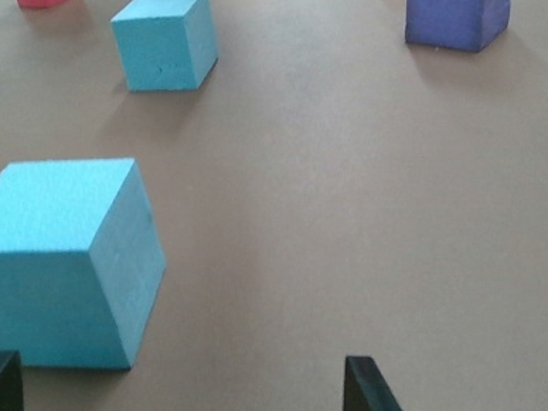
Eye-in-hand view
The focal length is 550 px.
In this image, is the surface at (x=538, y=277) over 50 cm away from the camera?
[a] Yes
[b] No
b
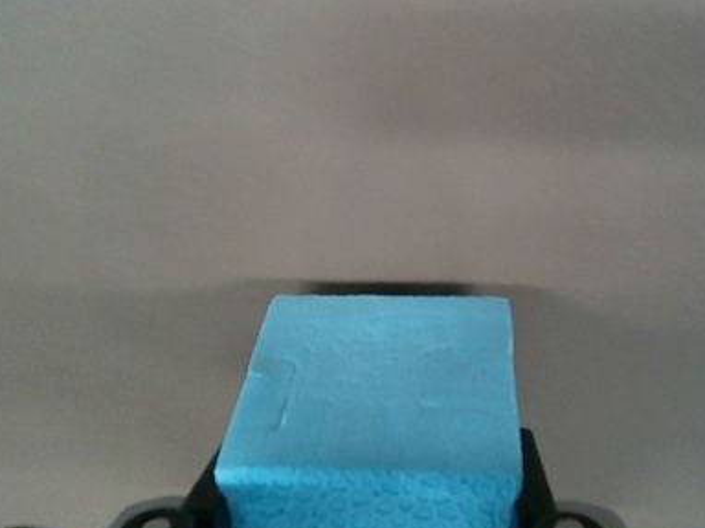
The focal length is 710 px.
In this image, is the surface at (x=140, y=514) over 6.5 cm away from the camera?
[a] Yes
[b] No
a
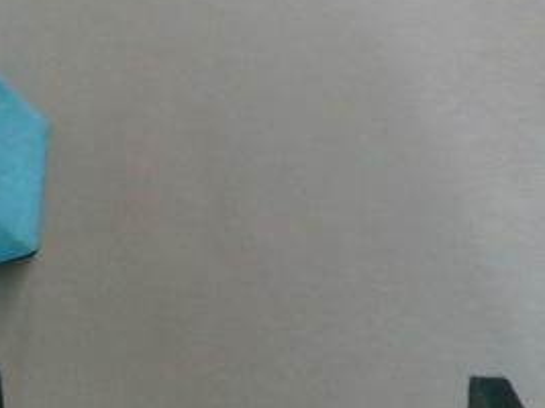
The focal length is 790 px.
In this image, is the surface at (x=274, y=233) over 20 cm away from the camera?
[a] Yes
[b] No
a
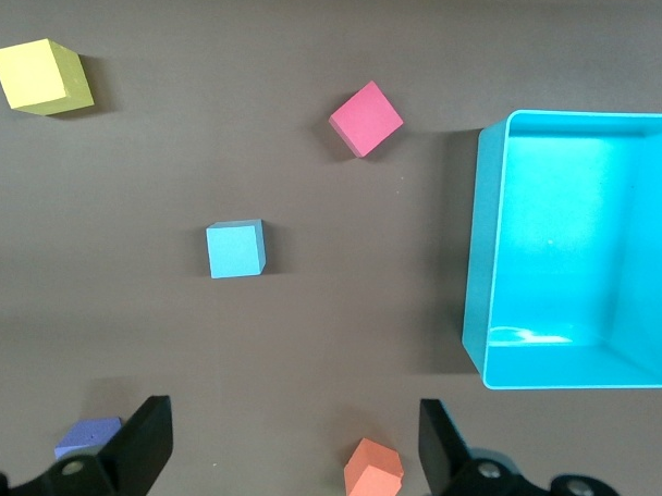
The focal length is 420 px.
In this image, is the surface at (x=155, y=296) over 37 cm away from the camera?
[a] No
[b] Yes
b
